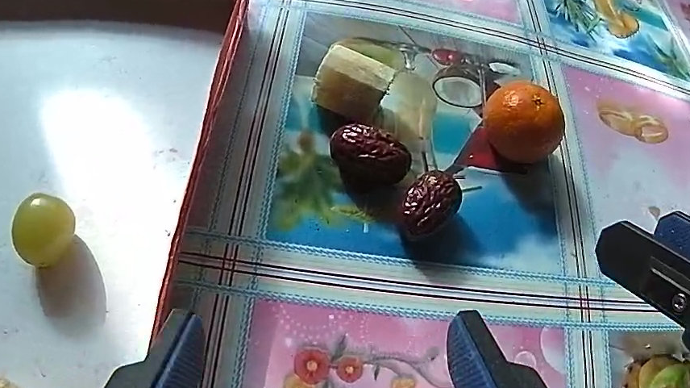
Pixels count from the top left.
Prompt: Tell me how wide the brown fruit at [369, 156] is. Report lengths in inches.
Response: Around 1.2 inches across.

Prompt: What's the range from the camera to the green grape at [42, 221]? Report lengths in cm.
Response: Around 15.0 centimeters.

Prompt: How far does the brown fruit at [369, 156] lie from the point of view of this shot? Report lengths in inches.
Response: I'd say 7.3 inches.

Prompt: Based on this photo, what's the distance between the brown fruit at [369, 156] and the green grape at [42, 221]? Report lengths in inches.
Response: Around 4.8 inches.

